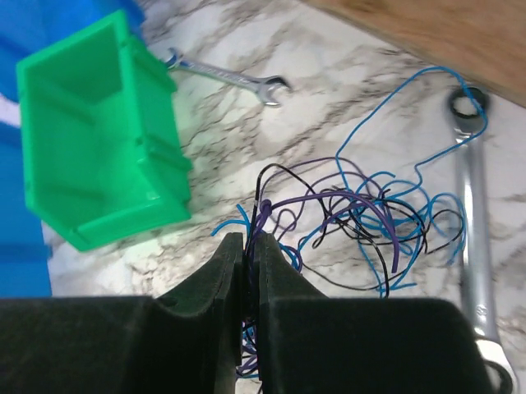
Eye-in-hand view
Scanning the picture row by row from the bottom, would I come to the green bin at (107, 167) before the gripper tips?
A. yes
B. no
B
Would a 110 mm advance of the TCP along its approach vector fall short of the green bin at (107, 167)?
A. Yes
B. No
A
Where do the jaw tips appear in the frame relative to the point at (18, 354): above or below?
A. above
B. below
A
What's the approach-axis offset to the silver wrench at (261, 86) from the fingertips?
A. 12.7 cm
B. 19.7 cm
B
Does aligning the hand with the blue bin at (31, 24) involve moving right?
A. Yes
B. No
B
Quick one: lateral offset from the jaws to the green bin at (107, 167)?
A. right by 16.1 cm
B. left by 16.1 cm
B
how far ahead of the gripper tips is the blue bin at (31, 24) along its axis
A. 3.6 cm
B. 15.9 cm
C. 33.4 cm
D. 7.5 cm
C
